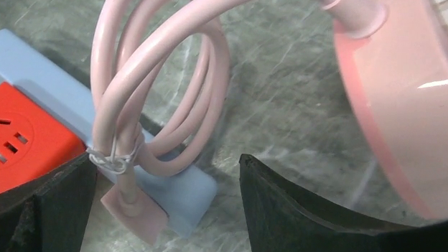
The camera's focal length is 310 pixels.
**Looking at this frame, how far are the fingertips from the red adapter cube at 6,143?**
I estimate 3.2 in.

